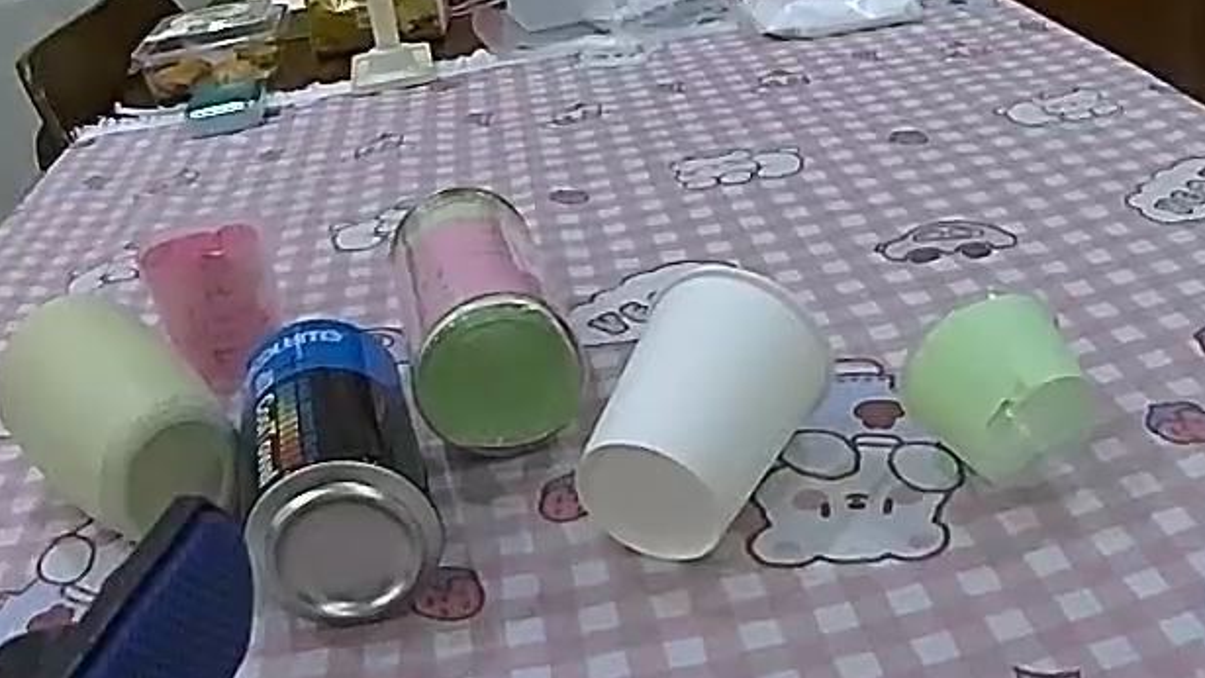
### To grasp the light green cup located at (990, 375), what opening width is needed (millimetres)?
approx. 56 millimetres

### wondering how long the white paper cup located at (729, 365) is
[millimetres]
approx. 105 millimetres

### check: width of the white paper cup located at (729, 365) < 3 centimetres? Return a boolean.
false

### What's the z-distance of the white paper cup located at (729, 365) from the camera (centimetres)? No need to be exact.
approx. 40 centimetres

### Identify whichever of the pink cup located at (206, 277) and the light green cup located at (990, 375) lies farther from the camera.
the pink cup

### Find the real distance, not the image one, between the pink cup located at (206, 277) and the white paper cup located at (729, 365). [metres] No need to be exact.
approx. 0.26 metres

